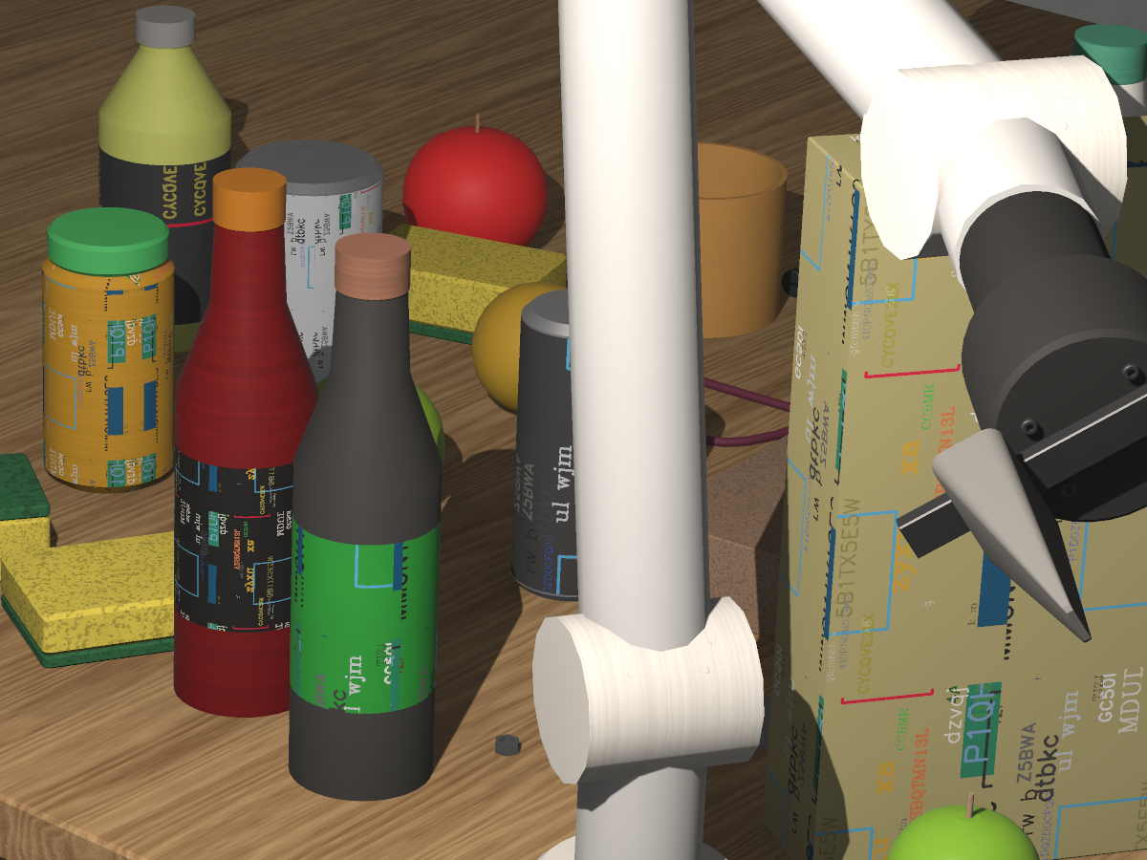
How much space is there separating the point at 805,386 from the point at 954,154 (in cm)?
27.7

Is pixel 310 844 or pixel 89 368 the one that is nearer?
pixel 310 844

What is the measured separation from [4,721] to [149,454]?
9.70 inches

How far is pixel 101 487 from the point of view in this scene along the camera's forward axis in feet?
6.64

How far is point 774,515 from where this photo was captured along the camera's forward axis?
193.9 cm

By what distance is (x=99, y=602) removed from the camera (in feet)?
6.11

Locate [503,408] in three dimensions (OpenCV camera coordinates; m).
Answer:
(-0.035, -0.011, 2.147)

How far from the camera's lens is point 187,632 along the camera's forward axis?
1.82 m

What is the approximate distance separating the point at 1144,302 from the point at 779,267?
0.98 meters

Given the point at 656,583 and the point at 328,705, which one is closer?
the point at 656,583

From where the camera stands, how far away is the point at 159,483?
204.6cm

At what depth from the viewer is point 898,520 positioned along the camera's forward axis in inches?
50.56

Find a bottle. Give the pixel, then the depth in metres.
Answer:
(168, 151), 2.155 metres

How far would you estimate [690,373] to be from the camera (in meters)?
1.57

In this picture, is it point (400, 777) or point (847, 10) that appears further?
point (400, 777)

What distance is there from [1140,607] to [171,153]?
65.8cm

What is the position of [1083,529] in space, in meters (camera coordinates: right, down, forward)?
(0.199, 0.039, 1.678)

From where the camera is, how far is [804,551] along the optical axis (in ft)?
5.52
